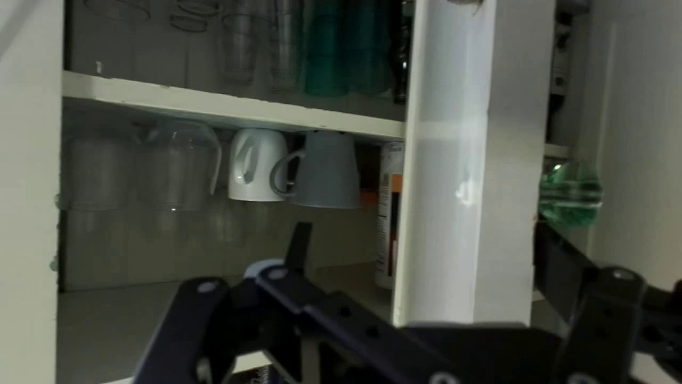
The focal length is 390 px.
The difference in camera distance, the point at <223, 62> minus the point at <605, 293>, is 51.8cm.
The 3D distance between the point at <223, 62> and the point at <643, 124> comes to 68.3cm.
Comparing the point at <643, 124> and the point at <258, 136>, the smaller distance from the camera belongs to the point at <258, 136>.
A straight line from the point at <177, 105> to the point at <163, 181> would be 12.3cm long.
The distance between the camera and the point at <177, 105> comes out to 36.3cm.
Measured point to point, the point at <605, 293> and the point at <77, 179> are 46.6cm apart.
